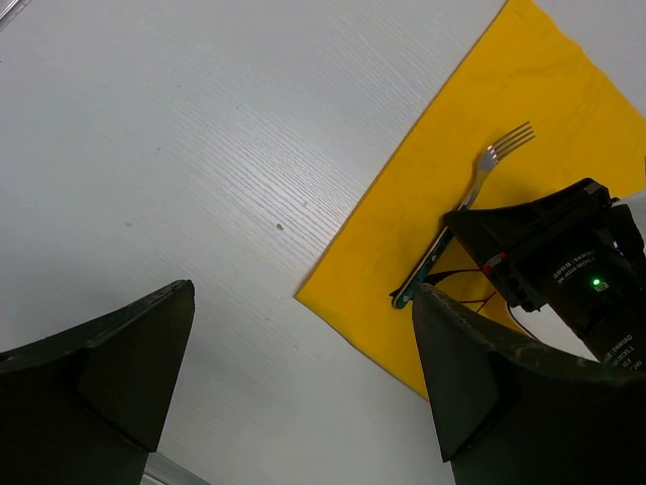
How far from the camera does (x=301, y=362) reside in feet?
1.136

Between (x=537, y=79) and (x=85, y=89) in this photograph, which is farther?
(x=537, y=79)

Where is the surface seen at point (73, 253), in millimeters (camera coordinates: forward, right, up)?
(301, -186, -5)

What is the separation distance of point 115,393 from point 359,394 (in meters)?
0.298

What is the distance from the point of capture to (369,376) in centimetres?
36.2

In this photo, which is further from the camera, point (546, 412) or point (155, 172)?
point (155, 172)

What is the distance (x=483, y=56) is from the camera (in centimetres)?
38.5

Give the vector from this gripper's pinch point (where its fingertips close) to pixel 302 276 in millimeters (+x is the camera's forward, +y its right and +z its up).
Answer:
(196, -6, -9)

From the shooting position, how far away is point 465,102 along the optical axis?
38.1 cm

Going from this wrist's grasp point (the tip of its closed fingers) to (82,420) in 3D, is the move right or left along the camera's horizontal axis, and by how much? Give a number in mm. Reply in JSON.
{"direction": "left", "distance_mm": 43}

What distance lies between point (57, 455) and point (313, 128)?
0.311m

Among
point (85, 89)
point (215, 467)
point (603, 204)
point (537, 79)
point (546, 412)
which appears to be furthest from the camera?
point (537, 79)

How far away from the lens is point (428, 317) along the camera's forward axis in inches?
5.03

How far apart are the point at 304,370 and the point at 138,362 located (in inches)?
10.12

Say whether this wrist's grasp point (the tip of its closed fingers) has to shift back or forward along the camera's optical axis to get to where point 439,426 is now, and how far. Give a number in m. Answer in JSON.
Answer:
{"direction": "back", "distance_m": 0.033}

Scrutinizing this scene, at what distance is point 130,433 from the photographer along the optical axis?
0.330 feet

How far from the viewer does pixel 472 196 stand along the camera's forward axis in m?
0.382

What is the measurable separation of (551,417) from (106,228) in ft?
1.048

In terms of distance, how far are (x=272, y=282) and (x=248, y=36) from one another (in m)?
0.208

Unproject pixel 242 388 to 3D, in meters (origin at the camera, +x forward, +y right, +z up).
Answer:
(0.334, -0.061, -0.120)

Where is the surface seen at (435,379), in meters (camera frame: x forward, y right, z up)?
(0.119, 0.036, -0.040)

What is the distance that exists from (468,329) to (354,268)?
0.852 ft

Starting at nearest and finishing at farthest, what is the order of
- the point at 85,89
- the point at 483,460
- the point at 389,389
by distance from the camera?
the point at 483,460 < the point at 85,89 < the point at 389,389

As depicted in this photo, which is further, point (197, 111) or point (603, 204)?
point (197, 111)

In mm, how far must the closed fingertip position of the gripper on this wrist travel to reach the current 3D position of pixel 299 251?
196

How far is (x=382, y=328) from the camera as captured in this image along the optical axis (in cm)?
36.2

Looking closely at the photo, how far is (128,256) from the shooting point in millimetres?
311
